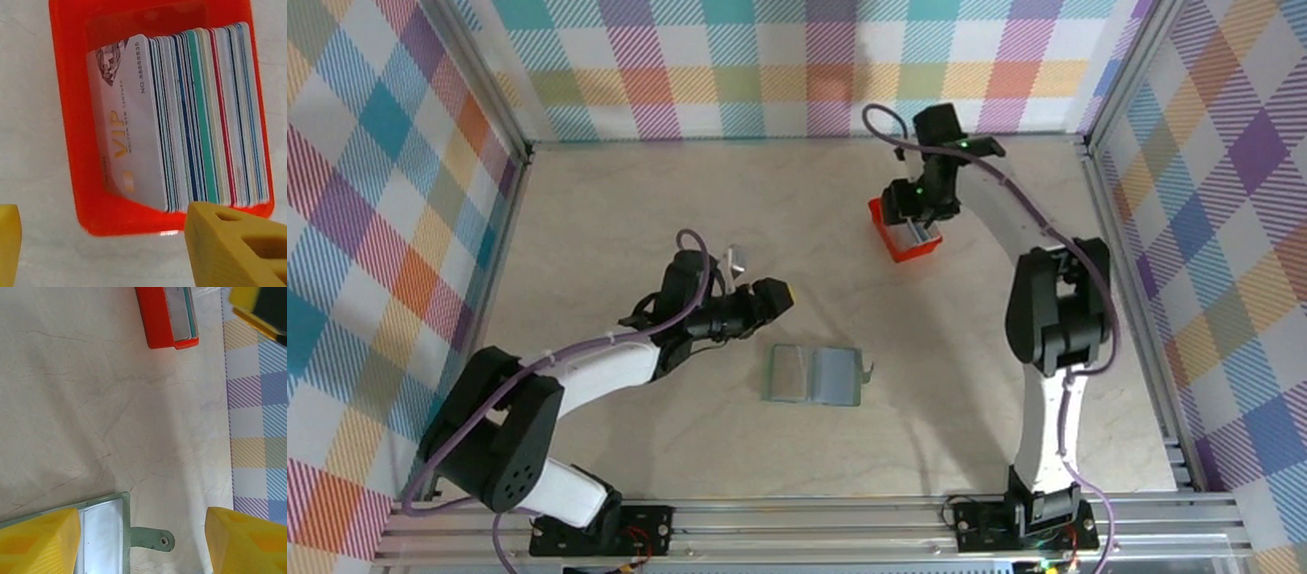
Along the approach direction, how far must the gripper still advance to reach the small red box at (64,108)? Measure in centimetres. ~7.0 cm.
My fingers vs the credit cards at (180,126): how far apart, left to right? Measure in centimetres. 3.7 cm to the right.
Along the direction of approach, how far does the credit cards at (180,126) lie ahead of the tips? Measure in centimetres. ~5.8 cm.
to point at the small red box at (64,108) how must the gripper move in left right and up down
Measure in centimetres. 1.8 cm to the left, 0.1 cm up.
